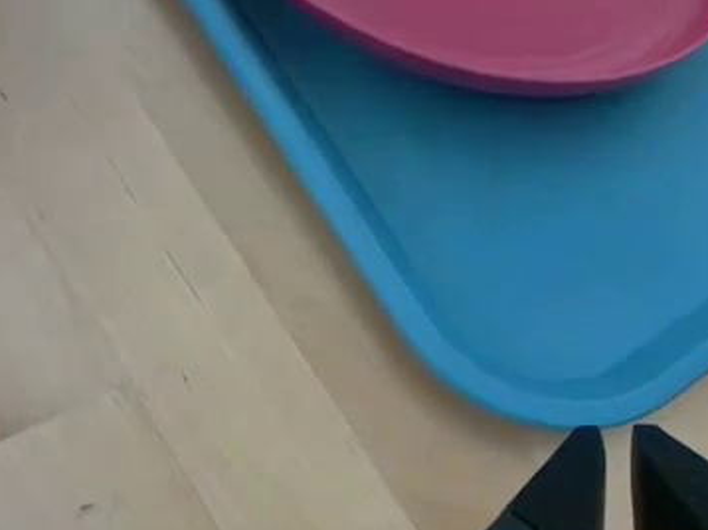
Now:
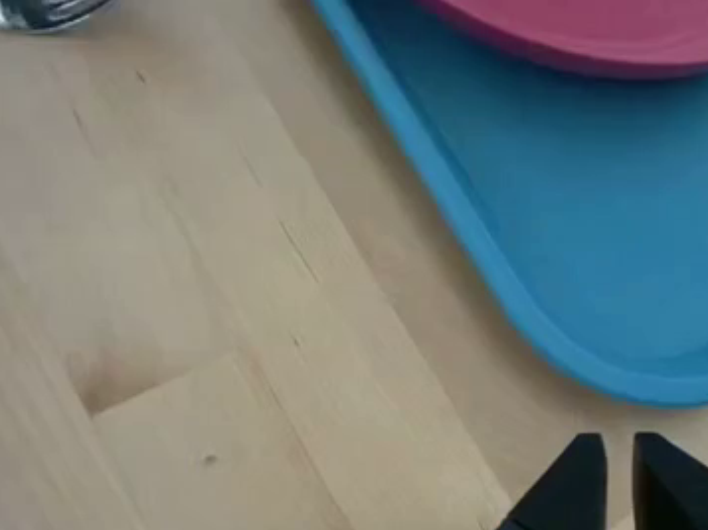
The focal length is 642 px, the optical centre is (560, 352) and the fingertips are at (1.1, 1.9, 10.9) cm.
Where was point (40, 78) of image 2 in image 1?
out of view
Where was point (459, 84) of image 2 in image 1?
[355, 96]
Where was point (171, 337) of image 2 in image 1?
[39, 376]
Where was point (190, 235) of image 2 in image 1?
[61, 265]
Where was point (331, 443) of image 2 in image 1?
[225, 485]
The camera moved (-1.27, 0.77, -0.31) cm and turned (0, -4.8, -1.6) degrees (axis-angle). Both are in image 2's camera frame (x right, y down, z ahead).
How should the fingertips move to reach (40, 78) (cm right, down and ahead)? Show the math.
Match in image 1: out of view, so can't triangulate
Depth ≈ 21.1 cm
Right of the camera ≈ -17.3 cm
Down from the camera ≈ -9.2 cm
Offset = (right, down, depth) - fingertips = (-17.3, -9.2, 21.1) - (1.1, 1.9, 10.9) = (-18.4, -11.1, 10.2) cm
Would closing now pinch that exact spot? no
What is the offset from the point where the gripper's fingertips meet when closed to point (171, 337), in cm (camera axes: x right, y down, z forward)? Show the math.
Match in image 1: (39, 376)
Lens distortion: small
Corrected for the turn = (39, 376) rotated by (0, 4.8, 1.6) degrees = (122, 362)
Parallax in x = 122 - 171 = -49 px
Pixels from centre = 122 - 560 = -438 px
Depth = (focal length * move right - pixels from centre * move ahead) / parallax = (642 * (-1.27) - (-438) * (-0.31)) / (-49) = (-815.34 - 135.78) / (-49) = -951.12 / (-49) = 19.4 cm
Right of the camera ≈ -11.9 cm
Down from the camera ≈ -0.5 cm
Offset = (right, down, depth) - fingertips = (-11.9, -0.5, 19.4) - (1.1, 1.9, 10.9) = (-13.0, -2.4, 8.5) cm
Would closing now pinch that exact spot? no
